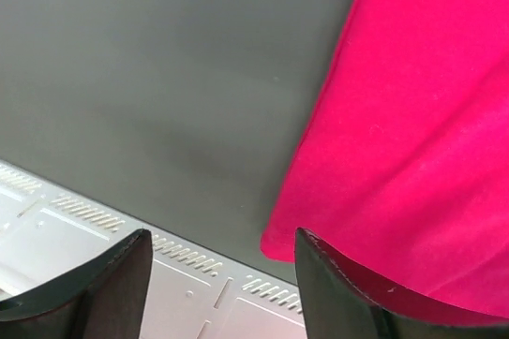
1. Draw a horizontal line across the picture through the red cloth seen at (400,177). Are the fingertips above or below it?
Below.
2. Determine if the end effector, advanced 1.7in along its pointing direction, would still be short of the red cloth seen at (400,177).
No.
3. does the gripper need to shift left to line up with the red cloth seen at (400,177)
No.
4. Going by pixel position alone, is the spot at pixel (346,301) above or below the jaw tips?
Below.
